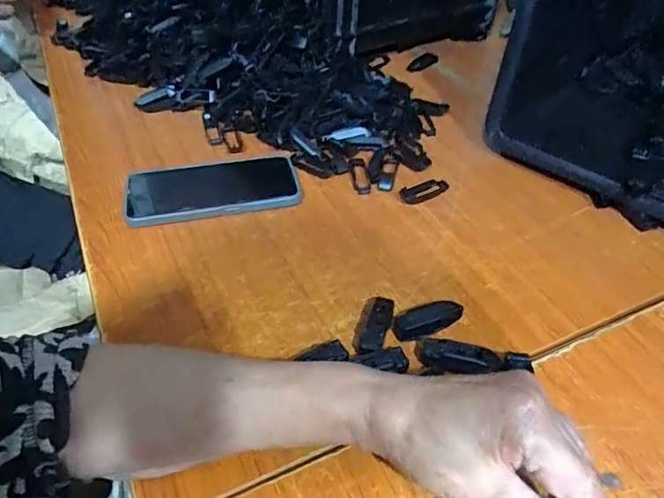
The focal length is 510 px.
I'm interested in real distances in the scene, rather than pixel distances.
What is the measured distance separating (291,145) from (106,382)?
344 millimetres

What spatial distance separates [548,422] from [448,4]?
2.314 ft

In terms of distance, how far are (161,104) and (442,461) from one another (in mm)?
525

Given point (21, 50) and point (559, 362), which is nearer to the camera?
point (559, 362)

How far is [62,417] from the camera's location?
27.2 centimetres

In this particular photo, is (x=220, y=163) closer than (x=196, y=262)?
No

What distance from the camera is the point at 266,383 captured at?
290 mm

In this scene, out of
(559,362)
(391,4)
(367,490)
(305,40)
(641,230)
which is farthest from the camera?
(391,4)

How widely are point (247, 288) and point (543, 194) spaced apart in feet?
1.05

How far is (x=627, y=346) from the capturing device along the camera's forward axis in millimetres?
395

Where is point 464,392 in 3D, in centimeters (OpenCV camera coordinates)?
(6.9, 7.4, 26.6)

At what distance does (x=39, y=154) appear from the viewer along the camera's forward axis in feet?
2.18

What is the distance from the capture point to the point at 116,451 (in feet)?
0.92

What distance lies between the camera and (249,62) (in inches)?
23.85

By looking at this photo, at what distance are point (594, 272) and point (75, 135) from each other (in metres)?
0.57

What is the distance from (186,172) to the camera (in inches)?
20.51

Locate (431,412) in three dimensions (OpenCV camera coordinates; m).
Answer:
(0.052, 0.085, 0.267)

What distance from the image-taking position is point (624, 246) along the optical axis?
479mm

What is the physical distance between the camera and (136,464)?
0.29m

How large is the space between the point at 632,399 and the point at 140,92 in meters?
0.61

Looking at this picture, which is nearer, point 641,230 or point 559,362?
point 559,362

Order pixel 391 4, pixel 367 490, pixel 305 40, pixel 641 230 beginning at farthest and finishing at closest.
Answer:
pixel 391 4 > pixel 305 40 > pixel 641 230 > pixel 367 490

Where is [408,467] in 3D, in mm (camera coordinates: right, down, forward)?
(40, 114, 267)
